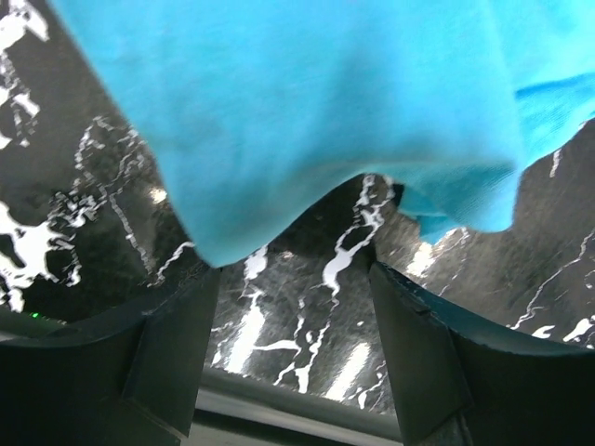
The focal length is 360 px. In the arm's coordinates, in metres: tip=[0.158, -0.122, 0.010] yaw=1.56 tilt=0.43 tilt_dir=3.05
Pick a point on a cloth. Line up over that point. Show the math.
Cloth: at (325, 70)
Where the gripper would land: (294, 267)
Error right in the picture ≈ 0.008 m
Error up in the picture ≈ 0.078 m
Picture right, in the arm's axes = (cos(yaw), sin(yaw)) = (cos(1.56), sin(1.56)) = (0.011, 1.000)
Picture up, in the arm's axes = (-sin(yaw), cos(yaw)) = (-1.000, 0.011)
Move = error right × picture right + error up × picture up = 0.008 × (0.011, 1.000) + 0.078 × (-1.000, 0.011) = (-0.078, 0.009) m
Goal = tip + move = (0.158, -0.122) + (-0.078, 0.009) = (0.080, -0.113) m
Distance to move = √((-0.078)² + 0.009²) = 0.079 m
Lined up already (within 0.02 m)? 0.079 ≥ 0.02, so no
